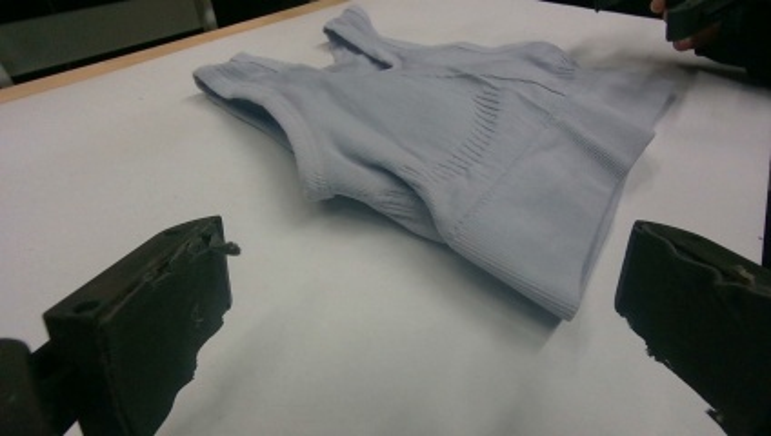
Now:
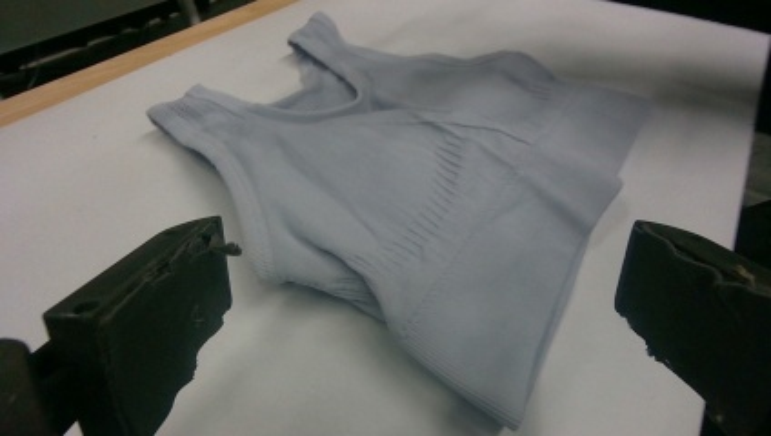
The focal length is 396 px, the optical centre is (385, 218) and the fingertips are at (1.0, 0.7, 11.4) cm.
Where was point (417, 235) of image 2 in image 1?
[461, 160]
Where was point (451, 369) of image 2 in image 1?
[505, 264]
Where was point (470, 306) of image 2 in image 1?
[517, 217]
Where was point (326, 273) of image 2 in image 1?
[375, 184]
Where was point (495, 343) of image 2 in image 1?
[544, 249]
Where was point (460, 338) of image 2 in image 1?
[511, 240]
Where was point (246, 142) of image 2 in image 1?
[293, 86]
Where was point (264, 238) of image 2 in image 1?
[315, 153]
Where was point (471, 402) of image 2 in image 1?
[524, 293]
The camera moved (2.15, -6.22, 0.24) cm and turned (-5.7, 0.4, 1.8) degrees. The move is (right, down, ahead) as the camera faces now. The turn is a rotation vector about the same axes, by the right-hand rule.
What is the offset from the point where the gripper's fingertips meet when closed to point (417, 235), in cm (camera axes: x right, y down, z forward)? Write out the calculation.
Match in image 1: (461, 160)
Lens distortion: small
Without the rotation = (461, 160) rotated by (5.7, -0.4, -1.8) degrees = (457, 117)
Parallax in y = 117 - 235 = -118 px
Pixels from centre = 117 - 218 = -101 px
Depth = (focal length * move down - pixels from centre * move ahead) / parallax = (396 * (-6.22) - (-101) * 0.24) / (-118) = (-2463.12 - (-24.24)) / (-118) = -2438.88 / (-118) = 20.7 cm
Right of the camera = (x - centre x) * depth / focal length = (417 - 385) * 20.7 / 396 = 1.7 cm
Down from the camera = (y - centre y) * depth / focal length = (235 - 218) * 20.7 / 396 = 0.9 cm
Offset = (right, down, depth) - fingertips = (1.7, 0.9, 20.7) - (1.0, 0.7, 11.4) = (0.7, 0.2, 9.3) cm
Between the fingers? no
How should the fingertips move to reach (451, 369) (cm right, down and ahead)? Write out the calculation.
Match in image 1: (505, 264)
Lens distortion: small
Without the rotation = (505, 264) rotated by (5.7, -0.4, -1.8) degrees = (502, 221)
Parallax in y = 221 - 369 = -148 px
Pixels from centre = 221 - 218 = 3 px
Depth = (focal length * move down - pixels from centre * move ahead) / parallax = (396 * (-6.22) - 3 * 0.24) / (-148) = (-2463.12 - 0.72) / (-148) = -2463.84 / (-148) = 16.6 cm
Right of the camera = (x - centre x) * depth / focal length = (451 - 385) * 16.6 / 396 = 2.8 cm
Down from the camera = (y - centre y) * depth / focal length = (369 - 218) * 16.6 / 396 = 6.3 cm
Offset = (right, down, depth) - fingertips = (2.8, 6.3, 16.6) - (1.0, 0.7, 11.4) = (1.8, 5.6, 5.2) cm
Between the fingers? no
